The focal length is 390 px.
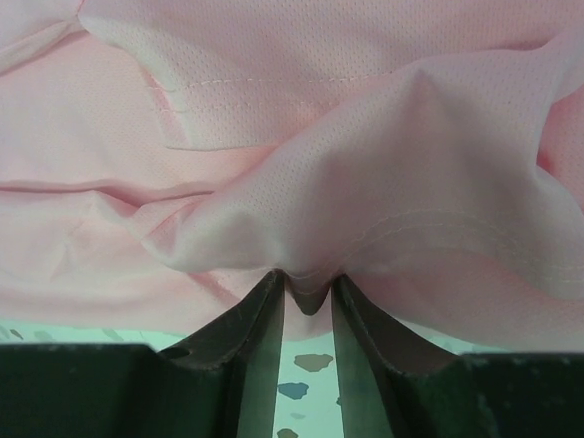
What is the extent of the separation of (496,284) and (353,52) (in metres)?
0.09

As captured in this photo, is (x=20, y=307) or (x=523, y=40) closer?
(x=523, y=40)

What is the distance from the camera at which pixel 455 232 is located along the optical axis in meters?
0.13

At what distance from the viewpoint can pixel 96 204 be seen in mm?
176

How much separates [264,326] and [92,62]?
126 millimetres

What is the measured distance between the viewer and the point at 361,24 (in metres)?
0.12

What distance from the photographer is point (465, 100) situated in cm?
9.6

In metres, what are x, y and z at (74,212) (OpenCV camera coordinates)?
(-0.100, -0.003, 0.185)

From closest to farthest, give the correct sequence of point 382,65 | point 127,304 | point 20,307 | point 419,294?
point 382,65 < point 419,294 < point 127,304 < point 20,307

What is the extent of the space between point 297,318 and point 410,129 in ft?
0.32

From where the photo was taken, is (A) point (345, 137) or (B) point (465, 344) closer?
(A) point (345, 137)

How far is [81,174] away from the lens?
18.2 centimetres

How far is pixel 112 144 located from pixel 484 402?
6.79 inches

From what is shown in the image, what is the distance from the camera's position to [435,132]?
10.6 centimetres

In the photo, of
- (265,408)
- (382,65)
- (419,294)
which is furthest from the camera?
(419,294)

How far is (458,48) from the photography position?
11.2cm

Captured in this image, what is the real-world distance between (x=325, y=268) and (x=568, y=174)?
0.270 feet

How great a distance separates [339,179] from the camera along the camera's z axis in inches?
4.53

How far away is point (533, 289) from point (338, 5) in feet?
0.36

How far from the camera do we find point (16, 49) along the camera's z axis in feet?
0.53

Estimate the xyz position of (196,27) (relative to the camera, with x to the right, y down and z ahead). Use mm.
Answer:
(-28, -56, 117)

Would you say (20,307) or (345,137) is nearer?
(345,137)

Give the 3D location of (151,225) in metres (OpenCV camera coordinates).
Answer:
(-0.057, 0.003, 0.163)
